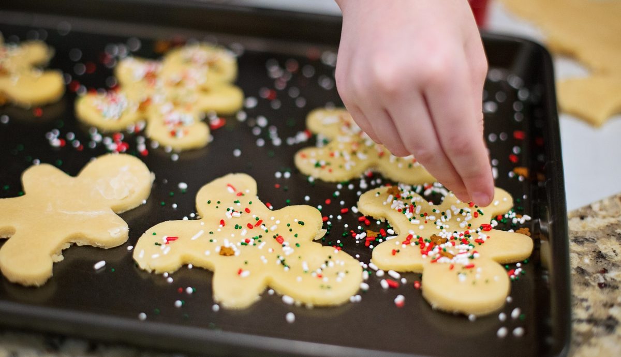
Ranking the spot at pixel (610, 95) and the cookie cut-out shape @ (251, 248) by distance from the camera, which comes out farther?
the spot at pixel (610, 95)
What depth would a depth sensor at the camera report for the spot at pixel (371, 18)? [inches]
13.7 inches
distance from camera to the spot at pixel (521, 238)? [inches]
15.2 inches
depth of the spot at pixel (260, 259)
[inches]
14.7 inches
How far off is the cookie cut-out shape @ (251, 248) from the spot at pixel (521, 238)? [inches]
4.4 inches
